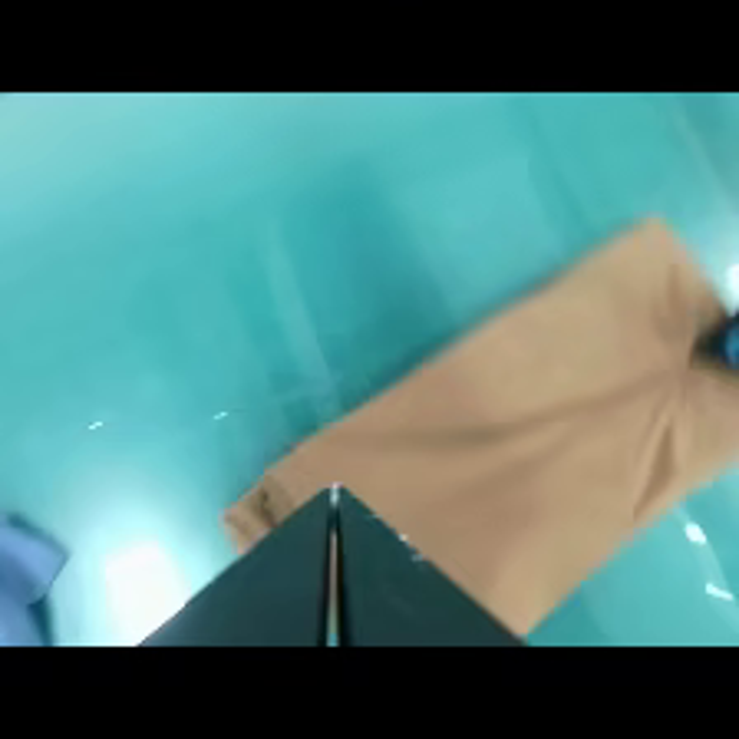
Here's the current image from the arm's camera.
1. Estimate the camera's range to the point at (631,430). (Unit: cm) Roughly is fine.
approx. 51cm
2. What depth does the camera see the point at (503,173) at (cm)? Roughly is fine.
approx. 55cm
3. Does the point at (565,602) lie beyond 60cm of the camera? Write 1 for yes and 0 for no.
0
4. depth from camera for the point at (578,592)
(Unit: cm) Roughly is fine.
approx. 48cm
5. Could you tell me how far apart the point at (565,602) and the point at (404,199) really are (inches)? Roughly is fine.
approx. 11in
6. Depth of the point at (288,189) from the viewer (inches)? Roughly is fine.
approx. 21in
